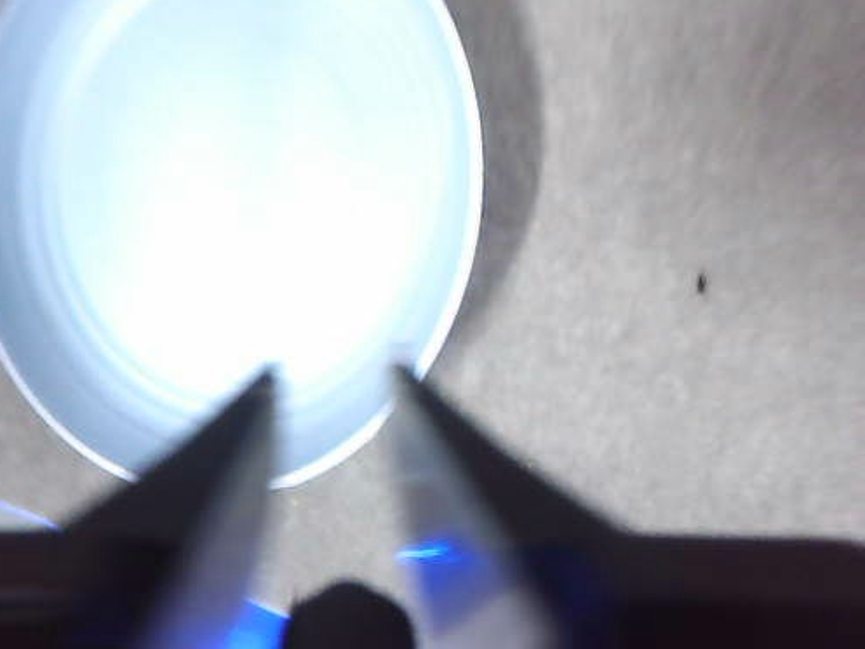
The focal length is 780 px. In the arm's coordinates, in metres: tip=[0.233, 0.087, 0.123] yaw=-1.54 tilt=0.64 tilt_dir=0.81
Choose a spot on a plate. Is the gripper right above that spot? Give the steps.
Plate: at (220, 148)
Going straight down, the gripper lands at: (521, 359)
Error right in the image ≈ -0.101 m
Error up in the image ≈ 0.067 m
Image right, in the arm's axes = (cos(yaw), sin(yaw)) = (cos(-1.54), sin(-1.54)) = (0.031, -1.000)
Image up, in the arm's axes = (-sin(yaw), cos(yaw)) = (1.000, 0.031)
Move = error right · image right + error up · image up = -0.101 · (0.031, -1.000) + 0.067 · (1.000, 0.031) = (0.064, 0.103) m
New position = tip + move = (0.233, 0.087) + (0.064, 0.103) = (0.297, 0.190) m
Distance to move = √(0.064² + 0.103²) = 0.121 m
Lined up (within 0.02 m)? 0.121 ≥ 0.02, so no
